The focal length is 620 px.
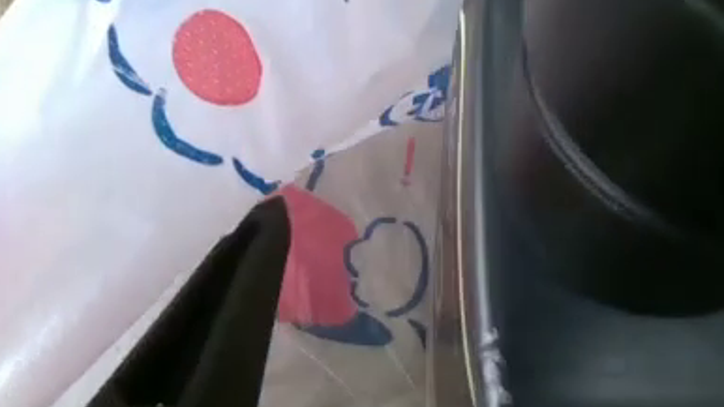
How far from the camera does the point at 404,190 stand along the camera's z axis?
0.548 feet

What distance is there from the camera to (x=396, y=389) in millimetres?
145

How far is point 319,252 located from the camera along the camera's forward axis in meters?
0.163

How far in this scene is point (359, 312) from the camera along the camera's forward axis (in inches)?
6.08

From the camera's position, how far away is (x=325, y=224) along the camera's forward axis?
6.52 inches

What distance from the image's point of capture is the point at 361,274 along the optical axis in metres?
0.159

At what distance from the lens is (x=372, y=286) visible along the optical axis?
0.157m
